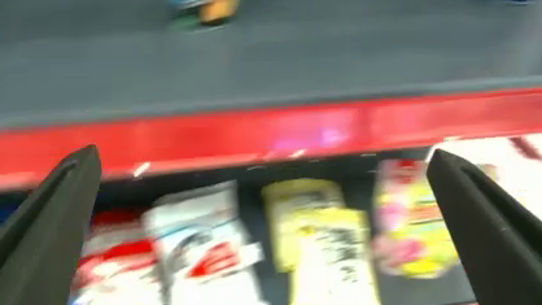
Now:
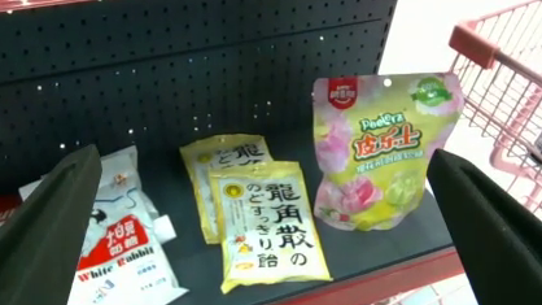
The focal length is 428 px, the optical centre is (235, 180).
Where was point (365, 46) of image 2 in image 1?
hidden
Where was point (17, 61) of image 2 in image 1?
hidden
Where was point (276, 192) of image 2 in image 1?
[341, 236]
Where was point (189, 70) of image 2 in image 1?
hidden
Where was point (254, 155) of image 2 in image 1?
[328, 200]
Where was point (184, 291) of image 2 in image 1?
[266, 304]
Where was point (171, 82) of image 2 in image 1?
hidden
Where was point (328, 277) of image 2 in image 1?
out of view
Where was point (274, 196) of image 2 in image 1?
[338, 239]
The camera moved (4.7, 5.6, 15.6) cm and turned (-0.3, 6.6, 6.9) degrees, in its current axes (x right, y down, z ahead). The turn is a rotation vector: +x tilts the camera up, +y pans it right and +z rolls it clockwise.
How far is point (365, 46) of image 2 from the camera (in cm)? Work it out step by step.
Same point in image 1: hidden, so can't triangulate
Estimated depth ~ 64.2 cm
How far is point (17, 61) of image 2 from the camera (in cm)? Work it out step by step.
Same point in image 1: hidden, so can't triangulate
Estimated depth ~ 49.9 cm
